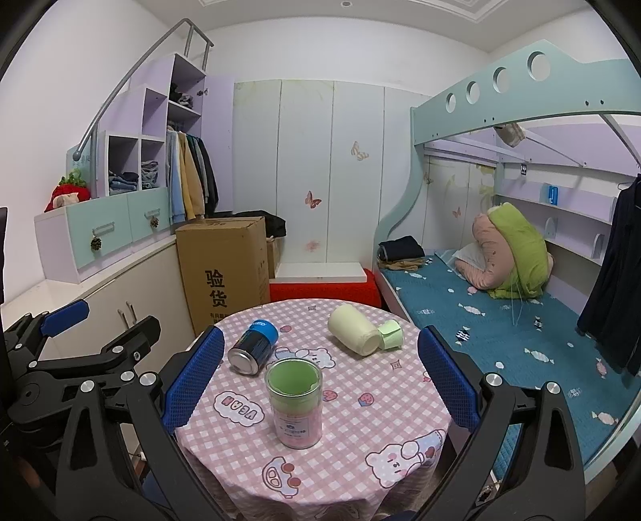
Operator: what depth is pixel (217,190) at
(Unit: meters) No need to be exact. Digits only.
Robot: 1.7
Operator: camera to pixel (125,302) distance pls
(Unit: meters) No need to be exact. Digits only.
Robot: 0.8
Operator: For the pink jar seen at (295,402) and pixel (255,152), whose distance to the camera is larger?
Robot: pixel (255,152)
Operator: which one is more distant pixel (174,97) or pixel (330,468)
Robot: pixel (174,97)
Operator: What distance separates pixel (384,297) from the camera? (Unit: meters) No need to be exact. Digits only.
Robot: 1.7
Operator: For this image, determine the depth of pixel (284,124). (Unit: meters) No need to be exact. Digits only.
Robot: 1.7
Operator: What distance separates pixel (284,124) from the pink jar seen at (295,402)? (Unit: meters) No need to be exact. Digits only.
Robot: 1.9
